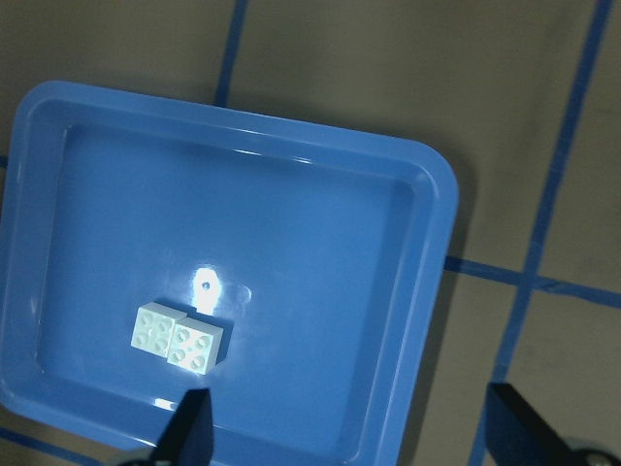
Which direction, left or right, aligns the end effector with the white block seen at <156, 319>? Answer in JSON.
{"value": "left"}
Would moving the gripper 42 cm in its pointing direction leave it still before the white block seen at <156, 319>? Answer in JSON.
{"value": false}
